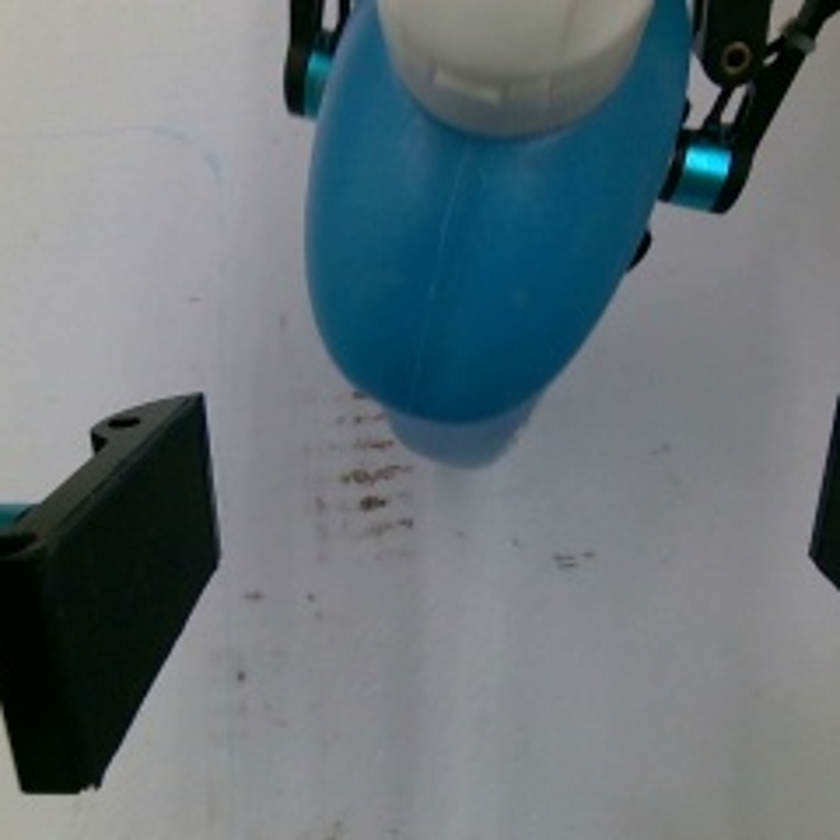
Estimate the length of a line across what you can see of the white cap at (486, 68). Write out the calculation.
Actual size ~ 2.7 cm
Endpoints: (397, 68), (624, 68)
Size in pixels = 624 - 397 = 227 px
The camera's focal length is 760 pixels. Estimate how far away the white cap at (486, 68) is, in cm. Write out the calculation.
Depth = focal length * actual size / size in pixels = 760 * 2.7 / 227 = 9.0 cm
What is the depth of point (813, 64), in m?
0.316
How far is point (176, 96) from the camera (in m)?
0.327
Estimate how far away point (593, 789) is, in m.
0.295
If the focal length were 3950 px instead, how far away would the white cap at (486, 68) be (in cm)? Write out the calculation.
Depth = focal length * actual size / size in pixels = 3950 * 2.7 / 227 = 47.0 cm
